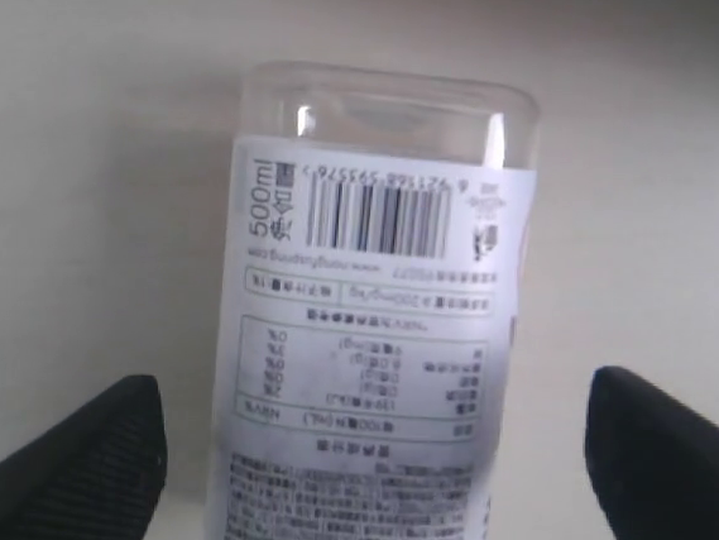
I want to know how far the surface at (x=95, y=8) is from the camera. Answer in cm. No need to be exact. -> 17 centimeters
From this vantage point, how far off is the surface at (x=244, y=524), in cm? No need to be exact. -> 13 centimeters
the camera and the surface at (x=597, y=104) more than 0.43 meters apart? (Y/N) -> N
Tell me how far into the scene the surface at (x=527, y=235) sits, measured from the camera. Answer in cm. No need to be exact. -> 18 centimeters
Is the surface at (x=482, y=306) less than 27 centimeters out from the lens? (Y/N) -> Y
